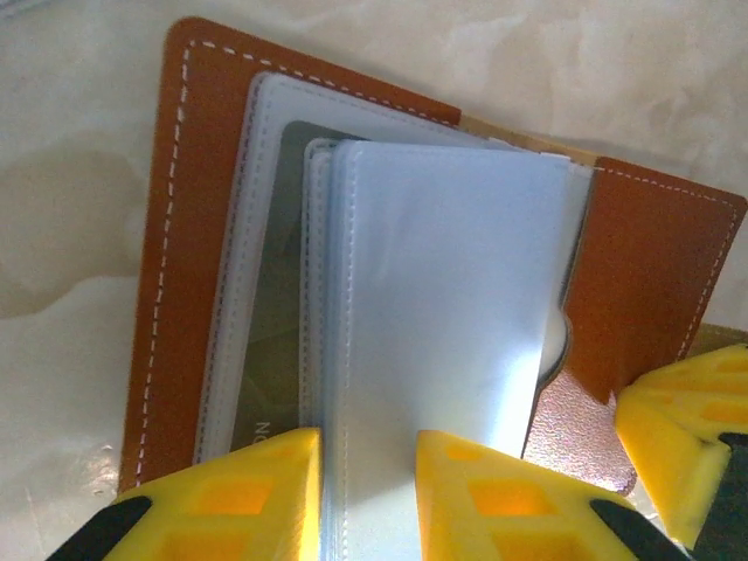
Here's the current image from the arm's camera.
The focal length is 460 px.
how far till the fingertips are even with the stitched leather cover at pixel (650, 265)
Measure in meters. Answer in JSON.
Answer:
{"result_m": 0.053}
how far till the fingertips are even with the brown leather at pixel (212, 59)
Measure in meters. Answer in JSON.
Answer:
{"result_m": 0.025}
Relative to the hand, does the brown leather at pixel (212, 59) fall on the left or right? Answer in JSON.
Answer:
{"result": "left"}
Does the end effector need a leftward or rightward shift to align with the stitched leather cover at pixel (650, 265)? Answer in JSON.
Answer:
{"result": "right"}
